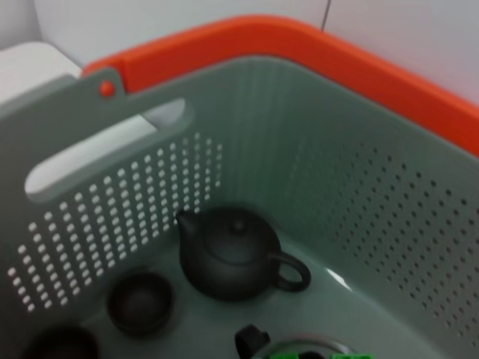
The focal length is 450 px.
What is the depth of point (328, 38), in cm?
28.6
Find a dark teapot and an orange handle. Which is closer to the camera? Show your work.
Dark teapot: at (232, 256), depth ≈ 34.2 cm
Orange handle: at (162, 60), depth ≈ 26.0 cm
Comparison: 26.0 < 34.2
Closer: orange handle
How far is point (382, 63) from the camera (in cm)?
27.4
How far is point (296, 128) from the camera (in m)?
0.32
